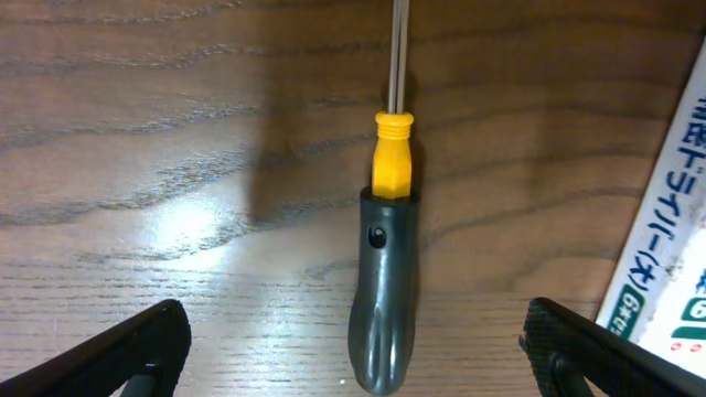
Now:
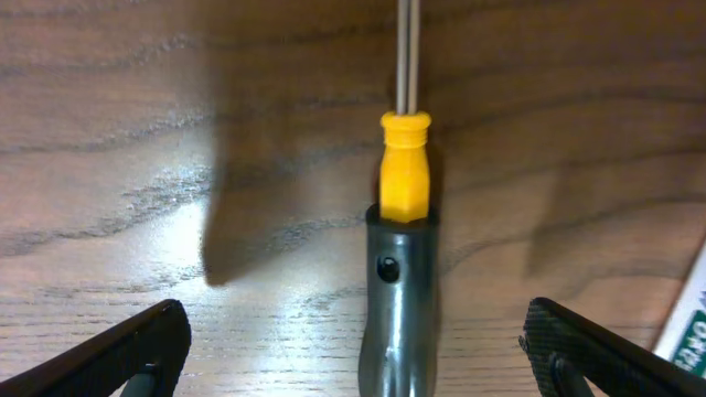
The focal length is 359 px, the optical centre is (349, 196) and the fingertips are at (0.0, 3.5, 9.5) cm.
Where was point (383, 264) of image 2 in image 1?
[373, 234]
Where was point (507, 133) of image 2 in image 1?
[476, 134]
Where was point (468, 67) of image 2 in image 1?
[445, 81]
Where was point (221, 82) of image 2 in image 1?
[249, 82]
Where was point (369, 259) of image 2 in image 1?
[361, 232]
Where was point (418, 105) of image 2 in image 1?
[405, 106]
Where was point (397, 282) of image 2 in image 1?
[384, 248]
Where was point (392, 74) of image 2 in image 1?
[385, 82]
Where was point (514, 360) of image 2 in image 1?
[483, 330]
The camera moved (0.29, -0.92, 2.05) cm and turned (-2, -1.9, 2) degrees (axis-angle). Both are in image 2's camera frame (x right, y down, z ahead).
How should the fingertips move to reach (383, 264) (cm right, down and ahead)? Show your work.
Same point in image 1: (373, 234)
Lens distortion: small
Corrected for the turn = (373, 234) rotated by (2, 1.9, -2) degrees = (386, 220)
Parallax in y = 220 - 264 = -44 px
Pixels from centre = 220 - 196 = 24 px
Depth = (focal length × move down - pixels from centre × move ahead) / parallax = (359 × (-0.92) - 24 × 2.05) / (-44) = (-330.28 - 49.2) / (-44) = -379.48 / (-44) = 8.6 cm
Right of the camera = (x - centre x) × depth / focal length = (383 - 349) × 8.6 / 359 = 0.8 cm
Down from the camera = (y - centre y) × depth / focal length = (264 - 196) × 8.6 / 359 = 1.6 cm
From the fingertips = (right, down, depth) - fingertips = (0.8, 1.6, 8.6) - (0.0, 3.5, 9.5) = (0.8, -1.9, -0.9) cm
Would closing now pinch that exact spot? no
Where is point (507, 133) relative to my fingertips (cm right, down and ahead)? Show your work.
Same point in image 1: (476, 134)
Lens distortion: small
Corrected for the turn = (476, 134) rotated by (2, 1.9, -2) degrees = (488, 115)
Parallax in x = 488 - 507 = -19 px
Pixels from centre = 488 - 349 = 139 px
Depth = (focal length × move right - pixels from centre × move ahead) / parallax = (359 × 0.29 - 139 × 2.05) / (-19) = (104.11 - 284.95) / (-19) = -180.84 / (-19) = 9.5 cm
Right of the camera = (x - centre x) × depth / focal length = (507 - 349) × 9.5 / 359 = 4.2 cm
Down from the camera = (y - centre y) × depth / focal length = (133 - 196) × 9.5 / 359 = -1.7 cm
From the fingertips = (right, down, depth) - fingertips = (4.2, -1.7, 9.5) - (0.0, 3.5, 9.5) = (4.2, -5.2, 0.0) cm
Would closing now pinch that exact spot? no
